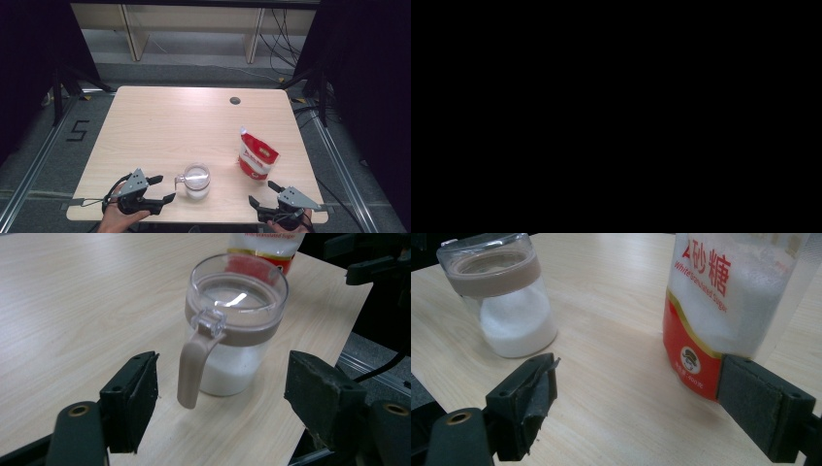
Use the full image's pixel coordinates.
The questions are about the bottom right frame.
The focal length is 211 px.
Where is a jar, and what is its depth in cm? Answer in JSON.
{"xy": [502, 295], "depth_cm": 17.9}
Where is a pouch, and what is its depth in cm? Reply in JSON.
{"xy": [725, 301], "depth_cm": 12.4}
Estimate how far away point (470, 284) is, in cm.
16.7
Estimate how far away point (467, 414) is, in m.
0.061
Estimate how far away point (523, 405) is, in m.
0.070
